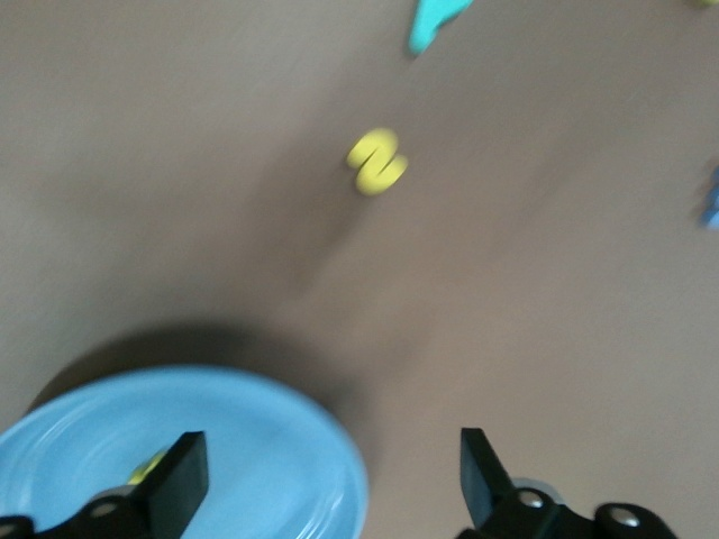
(1) Give the pixel coordinates of a blue plate. Write null for anything that's not in the picture.
Solution: 282,473
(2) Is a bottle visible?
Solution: No.
